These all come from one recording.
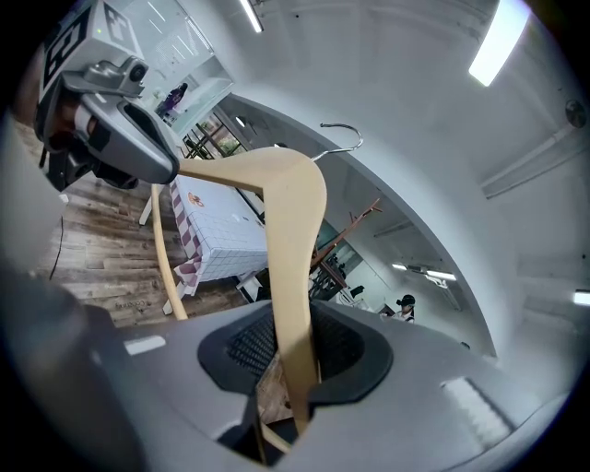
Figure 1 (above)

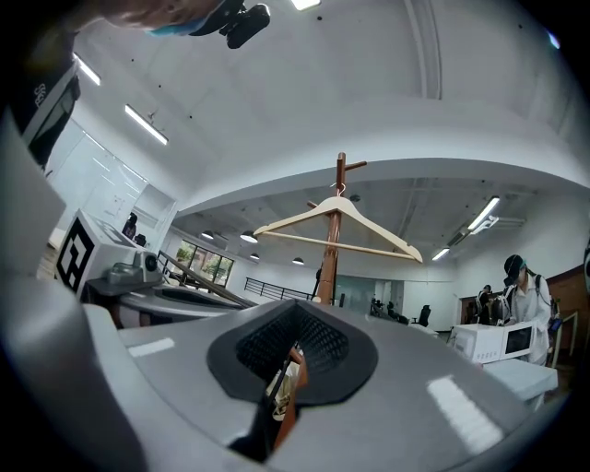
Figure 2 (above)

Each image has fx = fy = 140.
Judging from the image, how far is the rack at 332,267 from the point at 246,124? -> Approximately 2.95 meters
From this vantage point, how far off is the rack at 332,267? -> Approximately 0.33 meters
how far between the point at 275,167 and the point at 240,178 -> Approximately 0.67 meters
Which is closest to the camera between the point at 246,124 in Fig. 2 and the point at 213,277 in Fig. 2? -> The point at 246,124 in Fig. 2
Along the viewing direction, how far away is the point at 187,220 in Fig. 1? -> Approximately 0.61 meters
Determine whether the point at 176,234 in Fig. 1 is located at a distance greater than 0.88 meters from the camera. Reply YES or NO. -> YES
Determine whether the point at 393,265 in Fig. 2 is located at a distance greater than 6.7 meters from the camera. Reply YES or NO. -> NO
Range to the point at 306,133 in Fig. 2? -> Approximately 1.61 meters
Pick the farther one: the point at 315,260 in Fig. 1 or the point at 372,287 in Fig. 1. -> The point at 372,287 in Fig. 1
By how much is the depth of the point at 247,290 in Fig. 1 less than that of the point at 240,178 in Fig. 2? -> 0.26 meters
